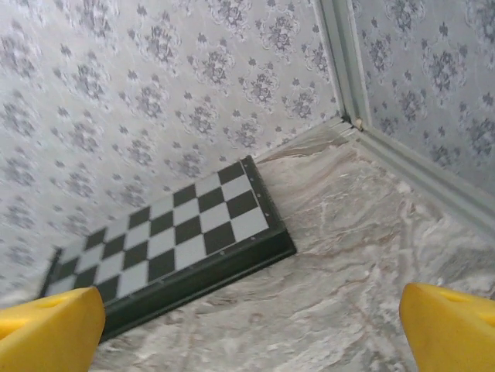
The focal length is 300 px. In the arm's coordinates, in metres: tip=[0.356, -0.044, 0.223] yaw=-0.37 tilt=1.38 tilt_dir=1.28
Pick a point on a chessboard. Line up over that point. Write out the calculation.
Chessboard: at (217, 230)
Spot straight below the gripper: below the image
Gap right in the image ≈ -0.110 m
Gap up in the image ≈ 0.217 m
Image right, in the arm's axes = (cos(yaw), sin(yaw)) = (cos(-0.37), sin(-0.37)) = (0.932, -0.362)
Image up, in the arm's axes = (-sin(yaw), cos(yaw)) = (0.362, 0.932)
Move = gap right · image right + gap up · image up = -0.110 · (0.932, -0.362) + 0.217 · (0.362, 0.932) = (-0.024, 0.242) m
Goal = tip + move = (0.356, -0.044) + (-0.024, 0.242) = (0.332, 0.198) m
Distance to move = √((-0.024)² + 0.242²) = 0.243 m
Lined up before moving (within 0.02 m)? 0.243 ≥ 0.02, so no
